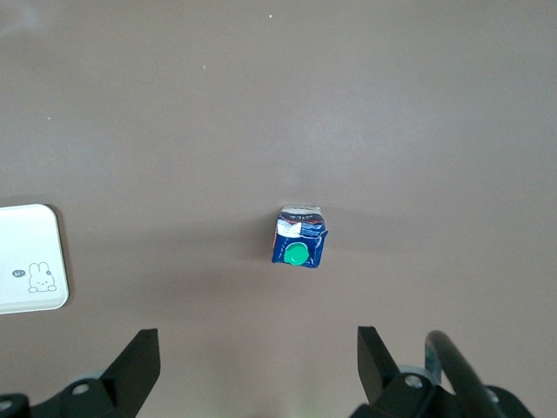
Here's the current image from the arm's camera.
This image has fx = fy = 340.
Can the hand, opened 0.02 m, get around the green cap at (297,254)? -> Nope
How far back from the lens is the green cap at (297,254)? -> Approx. 0.467 m
